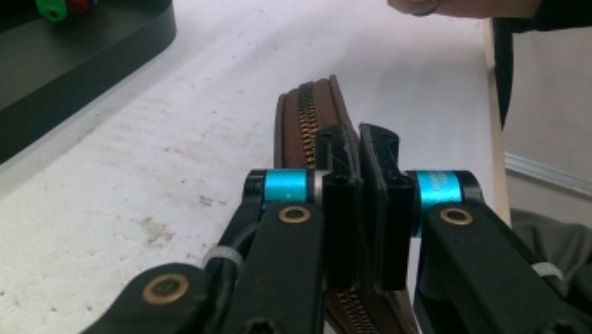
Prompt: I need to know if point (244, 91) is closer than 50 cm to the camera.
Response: yes

